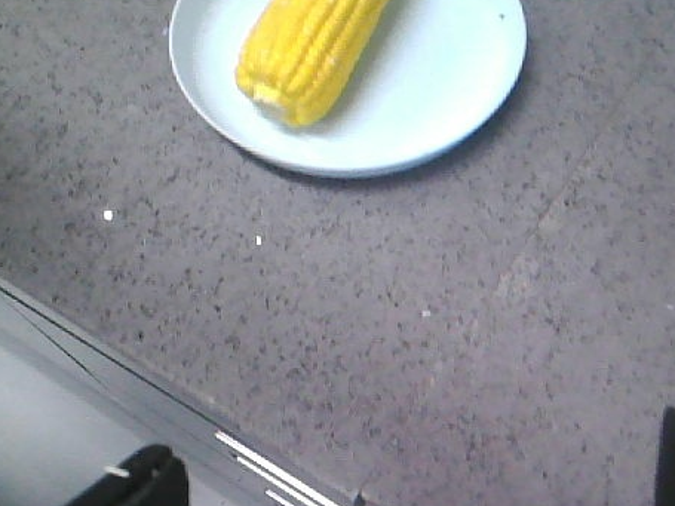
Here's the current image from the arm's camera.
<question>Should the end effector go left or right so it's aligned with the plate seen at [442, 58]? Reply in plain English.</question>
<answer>The lateral correction needed for the plate seen at [442, 58] is to the right.</answer>
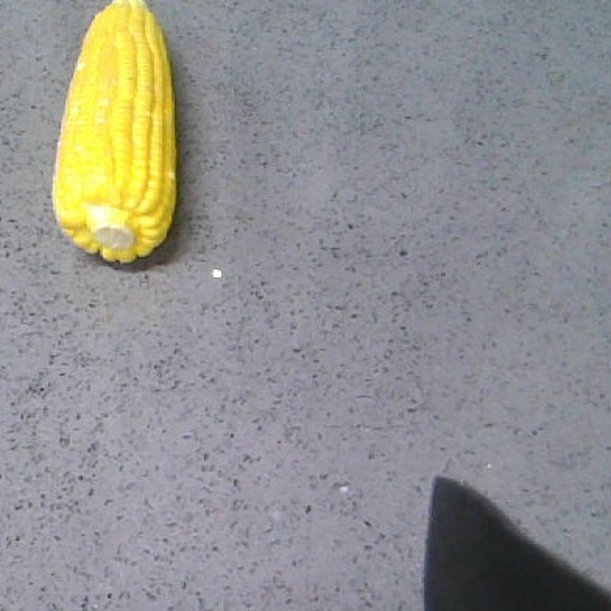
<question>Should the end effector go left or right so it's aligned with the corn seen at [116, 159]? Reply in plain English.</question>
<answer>The lateral correction needed for the corn seen at [116, 159] is to the left.</answer>
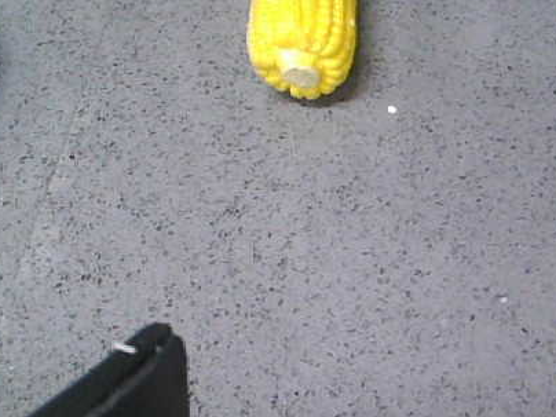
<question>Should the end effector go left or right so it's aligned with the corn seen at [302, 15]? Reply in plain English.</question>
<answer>The lateral correction needed for the corn seen at [302, 15] is to the left.</answer>
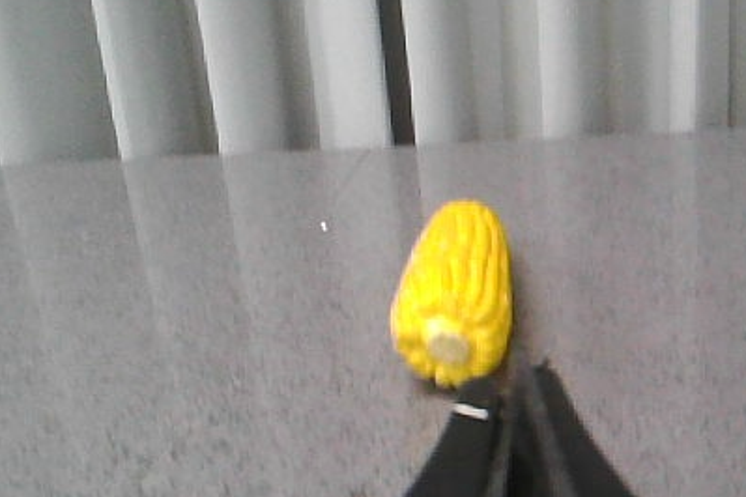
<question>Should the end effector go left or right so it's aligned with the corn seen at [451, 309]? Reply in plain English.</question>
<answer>The lateral correction needed for the corn seen at [451, 309] is to the left.</answer>
